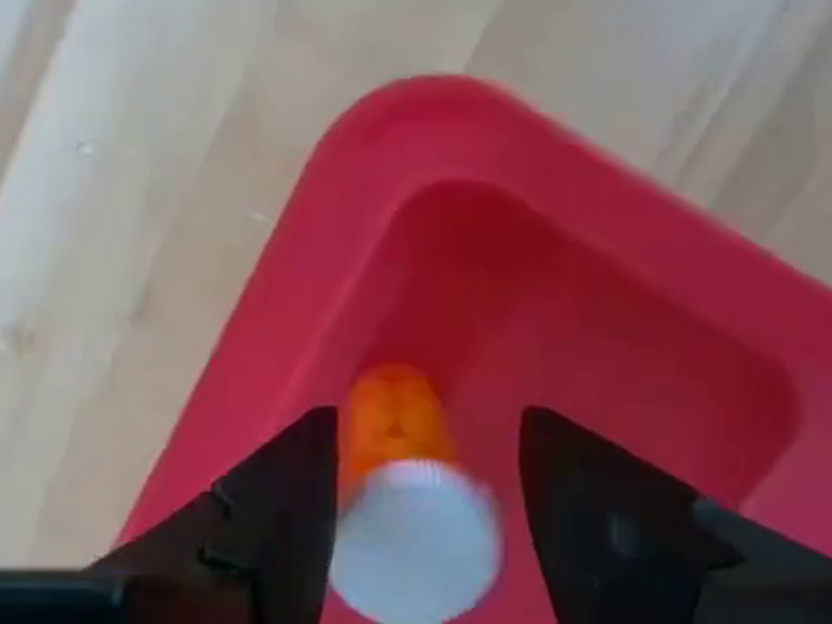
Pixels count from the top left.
Operator: Please give the horizontal and the vertical move that line up the jaws with the white cap @ column 418, row 548.
Robot: Correction is 0.2 inches to the left and 0.3 inches down.
Operator: What do the fingertips have to move, sideways, up/down and forward/back, to reach the pink bin @ column 541, row 203?
Robot: 1.0 inches to the right, 1.2 inches up and 2.2 inches forward from the fingertips.
Operator: What's the depth to the white cap @ column 418, row 548?
Robot: Its depth is about 3.8 inches.
